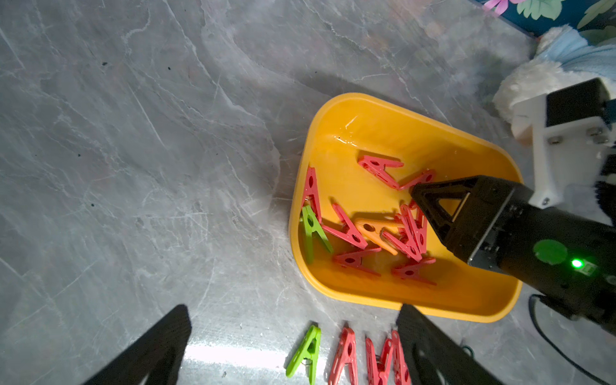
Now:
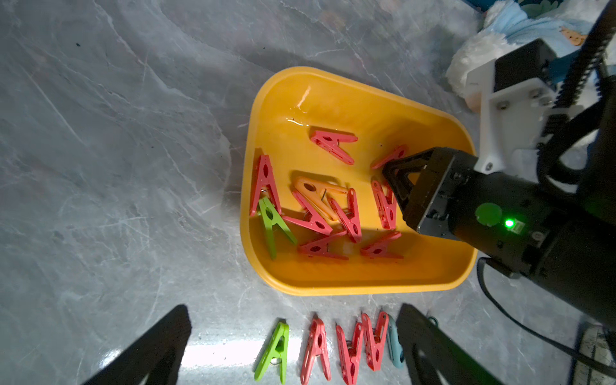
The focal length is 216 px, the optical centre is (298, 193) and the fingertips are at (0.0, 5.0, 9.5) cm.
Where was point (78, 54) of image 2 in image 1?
[169, 76]
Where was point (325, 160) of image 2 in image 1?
[368, 181]
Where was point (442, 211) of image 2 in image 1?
[492, 244]
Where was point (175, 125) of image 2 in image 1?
[236, 136]
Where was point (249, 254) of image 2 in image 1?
[295, 253]
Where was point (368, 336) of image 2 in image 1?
[398, 354]
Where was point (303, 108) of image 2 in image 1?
[350, 128]
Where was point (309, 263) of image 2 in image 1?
[341, 273]
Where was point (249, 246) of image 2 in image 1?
[297, 246]
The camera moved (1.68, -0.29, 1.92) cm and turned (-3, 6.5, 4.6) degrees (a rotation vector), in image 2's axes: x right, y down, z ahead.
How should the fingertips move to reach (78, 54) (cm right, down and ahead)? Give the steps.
Same point in image 1: (169, 76)
Lens distortion: small
Without the rotation = (169, 76) rotated by (3, -6.5, -4.6) degrees = (117, 63)
Shift in x = 117 - 78 = 39 px
Pixels from centre = 117 - 298 = -181 px
Depth = (focal length × move right - pixels from centre × move ahead) / shift = (216 × 1.68 - (-181) × 1.92) / 39 = (362.88 - (-347.52)) / 39 = 710.4 / 39 = 18.2 cm
Right of the camera ≈ -18.6 cm
Down from the camera ≈ -11.0 cm
Offset = (right, down, depth) - fingertips = (-18.6, -11.0, 18.2) - (0.0, 5.0, 9.5) = (-18.6, -16.0, 8.7) cm
Between the fingers? no
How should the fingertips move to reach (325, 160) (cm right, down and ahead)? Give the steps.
Same point in image 1: (368, 181)
Lens distortion: small, but non-square pixels can throw off triangulation
Estimated depth ≈ 24.1 cm
Right of the camera ≈ 3.0 cm
Down from the camera ≈ -3.4 cm
Offset = (right, down, depth) - fingertips = (3.0, -3.4, 24.1) - (0.0, 5.0, 9.5) = (3.0, -8.4, 14.6) cm
Between the fingers? no
